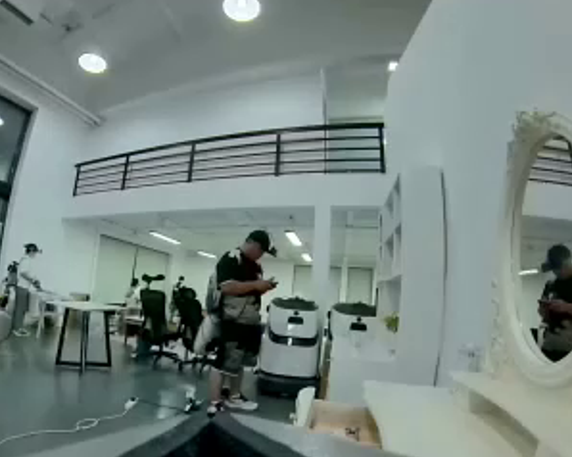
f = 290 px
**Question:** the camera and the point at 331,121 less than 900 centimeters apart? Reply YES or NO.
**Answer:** YES

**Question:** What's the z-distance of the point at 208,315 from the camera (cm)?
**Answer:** 237

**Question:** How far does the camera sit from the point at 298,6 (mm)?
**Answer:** 4263

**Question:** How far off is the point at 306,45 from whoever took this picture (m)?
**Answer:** 4.66

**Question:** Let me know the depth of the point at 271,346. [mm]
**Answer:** 2979

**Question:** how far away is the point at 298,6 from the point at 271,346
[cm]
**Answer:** 503

